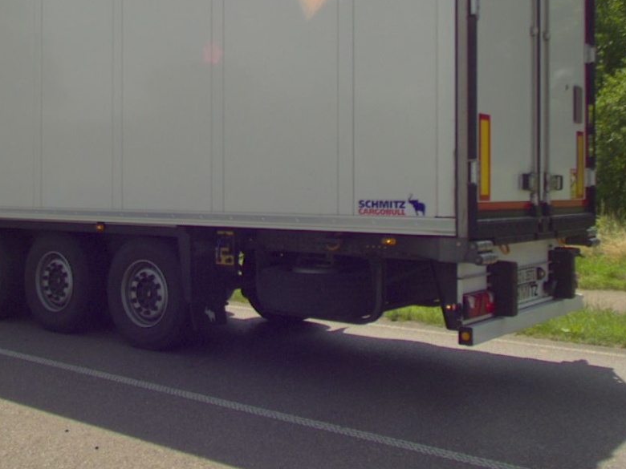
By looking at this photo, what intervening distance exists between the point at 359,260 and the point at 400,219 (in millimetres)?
2313

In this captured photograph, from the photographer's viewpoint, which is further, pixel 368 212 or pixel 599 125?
pixel 368 212

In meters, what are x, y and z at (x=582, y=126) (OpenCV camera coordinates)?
(1.53, -0.62, 4.92)

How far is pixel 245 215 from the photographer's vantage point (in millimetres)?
6276

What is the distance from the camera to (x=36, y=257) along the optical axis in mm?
7933

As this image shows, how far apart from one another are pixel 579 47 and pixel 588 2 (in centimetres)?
27

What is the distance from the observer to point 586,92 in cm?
487

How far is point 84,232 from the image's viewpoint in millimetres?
8010

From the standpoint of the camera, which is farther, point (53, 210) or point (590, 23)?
point (53, 210)

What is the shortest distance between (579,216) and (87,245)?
4.77m

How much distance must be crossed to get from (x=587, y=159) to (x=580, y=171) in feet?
0.23

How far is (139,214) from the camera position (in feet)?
23.1

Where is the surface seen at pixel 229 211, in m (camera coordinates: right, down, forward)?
(-0.67, -0.18, 6.35)

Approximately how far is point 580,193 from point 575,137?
32 centimetres

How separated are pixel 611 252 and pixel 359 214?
5.23 ft

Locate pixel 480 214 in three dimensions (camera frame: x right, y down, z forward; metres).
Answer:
(1.05, -0.14, 5.39)

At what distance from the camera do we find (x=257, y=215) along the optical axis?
6.20m

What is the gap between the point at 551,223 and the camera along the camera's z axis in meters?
5.03

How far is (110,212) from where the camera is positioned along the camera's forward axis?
23.4ft

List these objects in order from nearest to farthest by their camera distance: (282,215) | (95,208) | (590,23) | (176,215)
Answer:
(590,23)
(282,215)
(176,215)
(95,208)

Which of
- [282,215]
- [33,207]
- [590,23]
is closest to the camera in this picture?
[590,23]

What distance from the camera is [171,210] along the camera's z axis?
670cm

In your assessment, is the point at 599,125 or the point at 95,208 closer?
the point at 599,125
